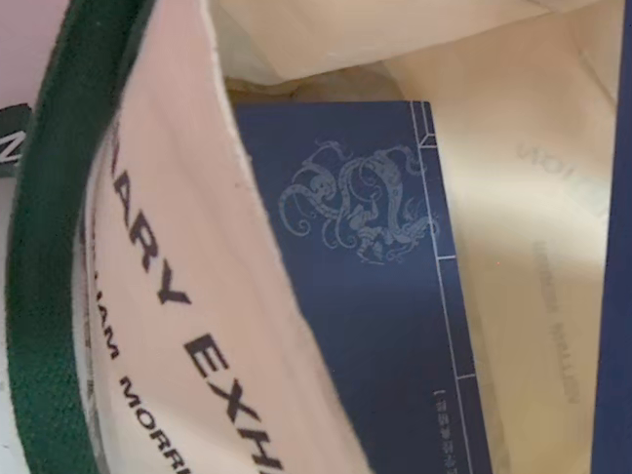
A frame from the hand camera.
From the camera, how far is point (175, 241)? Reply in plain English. From the lens, point (175, 241) is about 15.0cm away.
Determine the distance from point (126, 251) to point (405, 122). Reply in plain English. The estimated distance from point (405, 122) to point (126, 251) is 19.4cm.
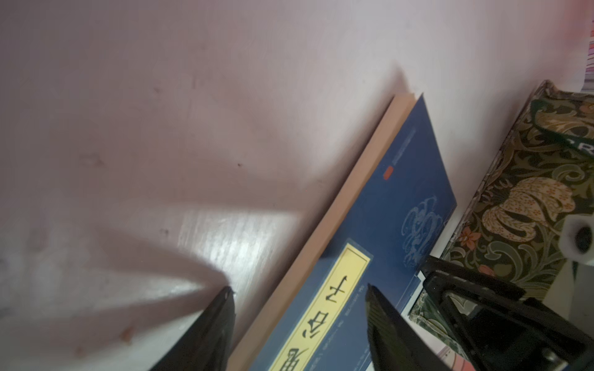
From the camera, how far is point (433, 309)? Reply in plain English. From the lens, point (433, 309) is about 26.1cm away.
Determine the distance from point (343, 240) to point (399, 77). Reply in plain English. The estimated distance from point (399, 77) to point (343, 240) is 8.5cm.
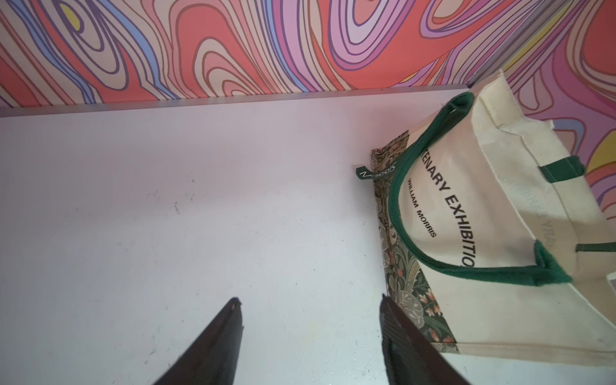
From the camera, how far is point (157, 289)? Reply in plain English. From the lens, point (157, 289) is about 30.5cm away.
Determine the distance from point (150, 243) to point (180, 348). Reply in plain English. The estimated distance from point (180, 348) to point (150, 243) is 14.5cm.
